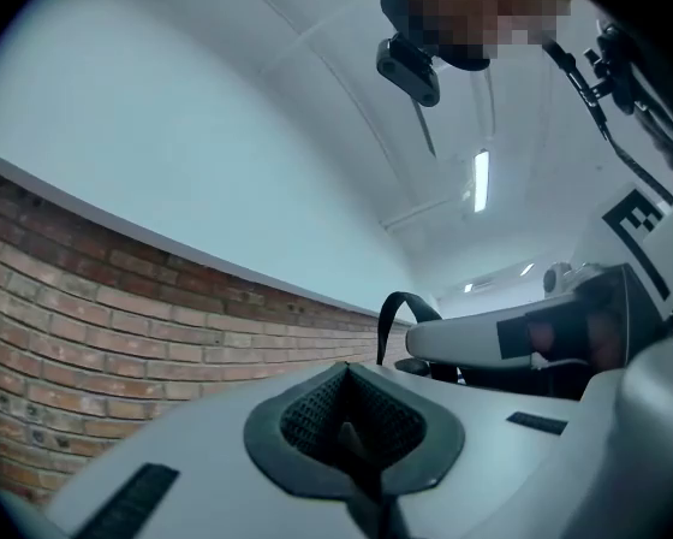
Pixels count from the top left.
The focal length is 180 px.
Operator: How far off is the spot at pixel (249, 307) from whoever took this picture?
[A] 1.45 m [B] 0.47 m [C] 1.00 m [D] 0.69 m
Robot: [D] 0.69 m
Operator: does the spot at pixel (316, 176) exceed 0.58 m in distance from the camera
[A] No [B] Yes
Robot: [B] Yes
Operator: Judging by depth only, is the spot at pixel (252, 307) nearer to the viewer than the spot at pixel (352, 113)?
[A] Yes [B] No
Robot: [A] Yes
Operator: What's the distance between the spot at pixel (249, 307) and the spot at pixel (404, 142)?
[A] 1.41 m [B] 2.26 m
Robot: [B] 2.26 m
